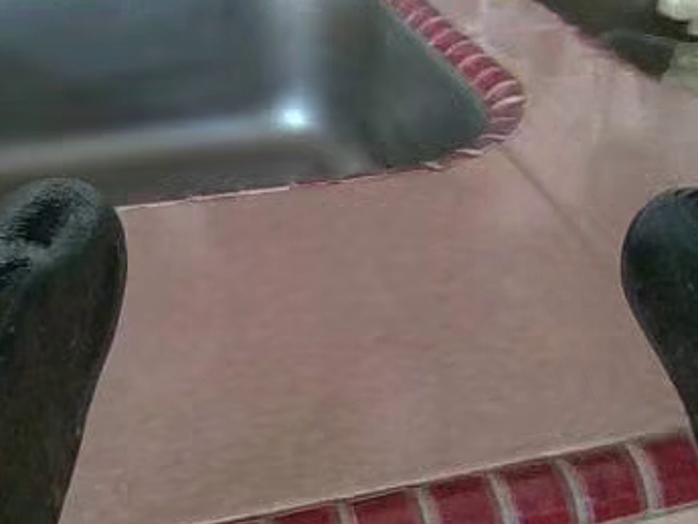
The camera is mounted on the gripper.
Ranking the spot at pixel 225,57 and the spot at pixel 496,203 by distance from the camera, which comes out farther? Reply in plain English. Of the spot at pixel 225,57 and the spot at pixel 496,203, the more remote from the camera is the spot at pixel 225,57.
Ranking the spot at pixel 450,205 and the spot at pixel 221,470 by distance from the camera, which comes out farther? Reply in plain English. Of the spot at pixel 450,205 and the spot at pixel 221,470, the more remote from the camera is the spot at pixel 450,205.
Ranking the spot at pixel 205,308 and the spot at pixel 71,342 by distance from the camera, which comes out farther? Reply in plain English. Of the spot at pixel 205,308 and the spot at pixel 71,342, the more remote from the camera is the spot at pixel 205,308.
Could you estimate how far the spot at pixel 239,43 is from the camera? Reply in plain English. In this image, the depth of the spot at pixel 239,43 is roughly 605 mm.
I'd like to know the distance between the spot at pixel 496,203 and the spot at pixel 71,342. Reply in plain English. Straight-line distance, the spot at pixel 496,203 to the spot at pixel 71,342: 246 mm.
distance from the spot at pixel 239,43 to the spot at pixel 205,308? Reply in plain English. distance from the spot at pixel 239,43 to the spot at pixel 205,308 is roughly 392 mm
